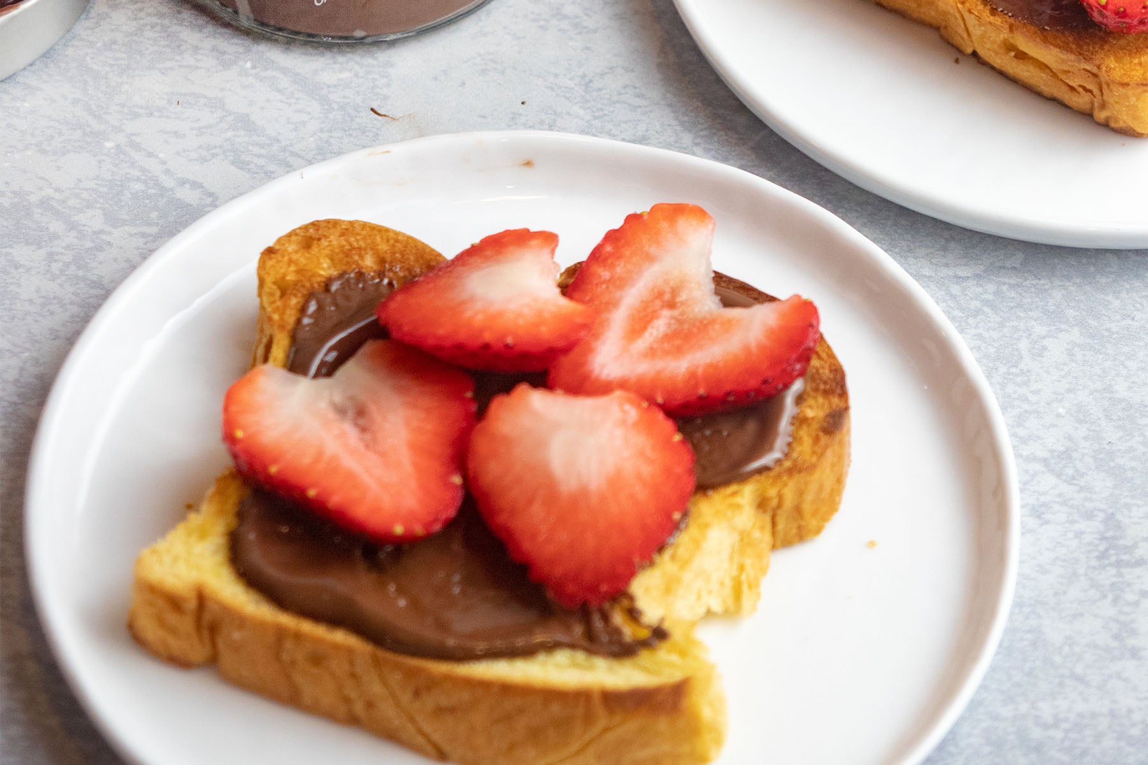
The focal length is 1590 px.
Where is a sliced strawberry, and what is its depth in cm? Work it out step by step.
Position in the image: (677, 321)
Edges: (572, 282), (803, 371)
Apparent span = √((803 - 572)² + (371 - 282)²) = 248 px
True span ≈ 3.9 cm
Distance = focal length · true span / apparent span = 1590 · 3.9 / 248 = 25.0 cm
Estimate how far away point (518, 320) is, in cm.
24.1
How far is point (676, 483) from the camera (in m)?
0.233
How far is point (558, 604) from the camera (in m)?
0.231
